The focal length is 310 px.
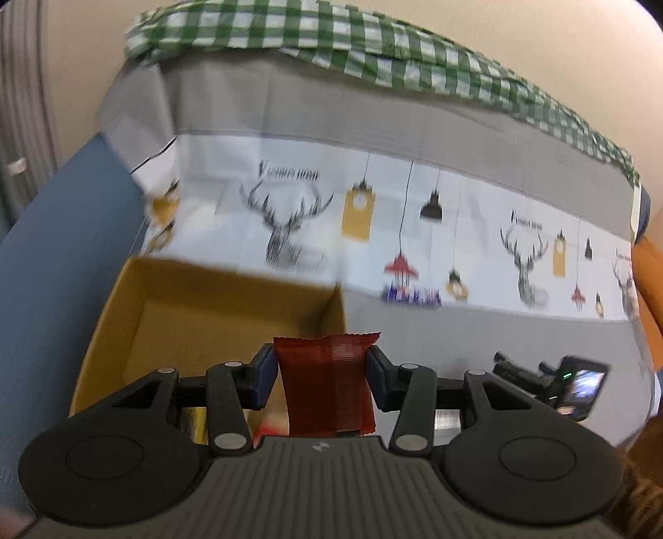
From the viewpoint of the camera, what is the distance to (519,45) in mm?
504

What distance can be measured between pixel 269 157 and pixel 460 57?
46.6cm

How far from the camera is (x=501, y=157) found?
60.3 cm

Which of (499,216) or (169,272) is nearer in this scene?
(169,272)

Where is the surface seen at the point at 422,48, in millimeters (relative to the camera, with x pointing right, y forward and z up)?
(197, 467, 454)

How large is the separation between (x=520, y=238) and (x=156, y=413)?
823 millimetres

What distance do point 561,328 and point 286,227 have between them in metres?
0.737

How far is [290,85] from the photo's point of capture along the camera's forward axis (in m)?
0.490

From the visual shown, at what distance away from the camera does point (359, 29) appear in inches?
17.26

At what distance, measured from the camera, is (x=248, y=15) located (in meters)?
0.391

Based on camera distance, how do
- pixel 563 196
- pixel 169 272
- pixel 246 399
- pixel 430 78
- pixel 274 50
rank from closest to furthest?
pixel 246 399, pixel 169 272, pixel 274 50, pixel 430 78, pixel 563 196

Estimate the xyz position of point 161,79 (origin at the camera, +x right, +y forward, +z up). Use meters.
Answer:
(-0.296, 0.422, 0.361)

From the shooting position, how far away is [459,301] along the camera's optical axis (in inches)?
23.59

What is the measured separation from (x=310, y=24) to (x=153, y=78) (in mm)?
299

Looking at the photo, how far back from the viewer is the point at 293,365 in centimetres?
13.3

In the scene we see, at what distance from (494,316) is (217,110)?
0.700 meters

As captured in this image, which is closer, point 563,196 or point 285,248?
point 285,248

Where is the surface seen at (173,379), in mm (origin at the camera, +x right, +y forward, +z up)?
(-47, 84, -32)

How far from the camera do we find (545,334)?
0.595m

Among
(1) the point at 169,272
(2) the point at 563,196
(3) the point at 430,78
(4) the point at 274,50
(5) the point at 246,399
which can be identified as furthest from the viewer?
(2) the point at 563,196

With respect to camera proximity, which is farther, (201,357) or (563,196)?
(563,196)

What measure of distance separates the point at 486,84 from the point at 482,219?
319mm

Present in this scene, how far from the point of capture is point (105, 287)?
1.135 ft
